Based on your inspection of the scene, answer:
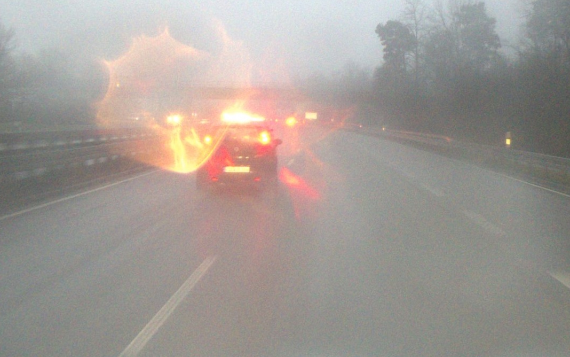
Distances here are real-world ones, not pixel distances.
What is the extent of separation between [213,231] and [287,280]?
8008mm

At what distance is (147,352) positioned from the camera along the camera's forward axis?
19.5 ft

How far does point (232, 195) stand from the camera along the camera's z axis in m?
16.4

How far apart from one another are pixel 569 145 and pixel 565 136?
1.61 feet

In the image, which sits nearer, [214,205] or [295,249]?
[295,249]

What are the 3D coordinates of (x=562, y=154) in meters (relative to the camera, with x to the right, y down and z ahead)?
(14.84, -1.21, 45.18)

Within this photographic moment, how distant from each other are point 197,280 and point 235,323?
1.73 meters

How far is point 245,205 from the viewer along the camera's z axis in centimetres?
1638

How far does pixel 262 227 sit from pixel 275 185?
2.60 feet

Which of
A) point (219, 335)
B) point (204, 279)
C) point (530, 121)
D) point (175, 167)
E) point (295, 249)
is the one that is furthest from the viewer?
point (530, 121)

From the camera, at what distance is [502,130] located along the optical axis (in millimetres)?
30178

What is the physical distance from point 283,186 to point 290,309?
9360 mm

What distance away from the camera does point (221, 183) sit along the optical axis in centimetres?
1642

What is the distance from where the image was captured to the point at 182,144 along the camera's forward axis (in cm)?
1627

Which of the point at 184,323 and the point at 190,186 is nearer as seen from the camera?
the point at 184,323

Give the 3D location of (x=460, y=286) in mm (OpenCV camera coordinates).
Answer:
(1653, 966, 8076)

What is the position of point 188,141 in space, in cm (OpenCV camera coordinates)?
(-180, -66, 1624)

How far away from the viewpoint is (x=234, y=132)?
648 inches

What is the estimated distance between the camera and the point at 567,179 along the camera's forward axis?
23.3 metres

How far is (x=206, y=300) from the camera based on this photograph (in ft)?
24.8

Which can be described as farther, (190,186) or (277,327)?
(190,186)

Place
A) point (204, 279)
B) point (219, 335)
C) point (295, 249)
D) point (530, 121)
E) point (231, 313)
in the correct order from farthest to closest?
point (530, 121), point (295, 249), point (204, 279), point (231, 313), point (219, 335)

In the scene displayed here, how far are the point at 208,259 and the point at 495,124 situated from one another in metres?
22.5
